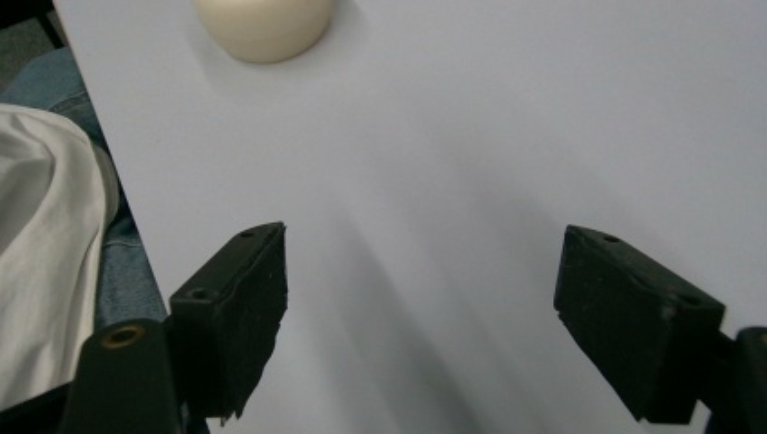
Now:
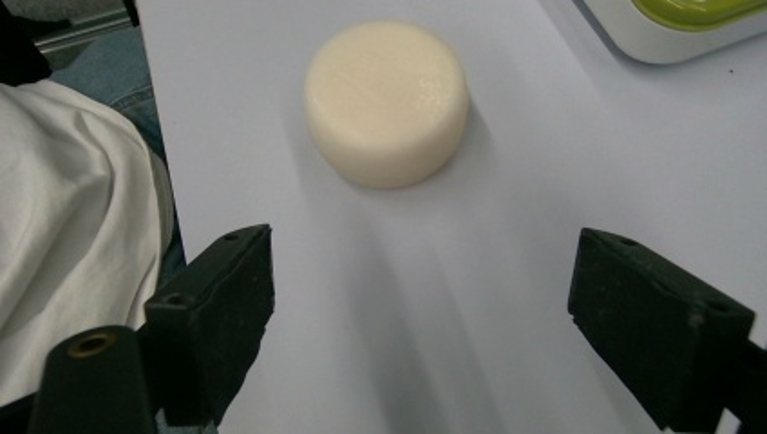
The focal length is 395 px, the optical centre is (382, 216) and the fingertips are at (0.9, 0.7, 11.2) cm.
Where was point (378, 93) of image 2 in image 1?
out of view
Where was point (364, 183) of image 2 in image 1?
[255, 58]
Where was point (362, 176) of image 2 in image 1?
[249, 41]
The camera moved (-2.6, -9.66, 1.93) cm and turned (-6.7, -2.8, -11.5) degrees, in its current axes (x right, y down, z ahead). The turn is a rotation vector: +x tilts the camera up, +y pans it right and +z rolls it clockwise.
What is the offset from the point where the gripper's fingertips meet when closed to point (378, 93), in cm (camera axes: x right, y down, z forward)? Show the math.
Same point in image 1: out of view, so can't triangulate
Depth ≈ 14.5 cm
Right of the camera = (x − centre x) × depth ÷ focal length = (378 − 382) × 14.5 ÷ 395 = -0.1 cm
Down from the camera = (y − centre y) × depth ÷ focal length = (93 − 216) × 14.5 ÷ 395 = -4.5 cm
From the fingertips = (right, down, depth) − fingertips = (-0.1, -4.5, 14.5) − (0.9, 0.7, 11.2) = (-1.0, -5.2, 3.3) cm
Between the fingers? no
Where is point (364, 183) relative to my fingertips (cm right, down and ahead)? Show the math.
Same point in image 1: (255, 58)
Lens distortion: small
Without the rotation = (255, 58) rotated by (6.7, 2.8, 11.5) degrees = (309, -18)
Shift in y = -18 − 183 = -201 px
Pixels from centre = -18 − 216 = -234 px
Depth = (focal length × move down − pixels from centre × move ahead) ÷ shift = (395 × (-9.66) − (-234) × 1.93) ÷ (-201) = (-3815.7 − (-451.62)) ÷ (-201) = -3364.08 ÷ (-201) = 16.7 cm
Right of the camera = (x − centre x) × depth ÷ focal length = (364 − 382) × 16.7 ÷ 395 = -0.8 cm
Down from the camera = (y − centre y) × depth ÷ focal length = (183 − 216) × 16.7 ÷ 395 = -1.4 cm
From the fingertips = (right, down, depth) − fingertips = (-0.8, -1.4, 16.7) − (0.9, 0.7, 11.2) = (-1.7, -2.1, 5.5) cm
Between the fingers? no
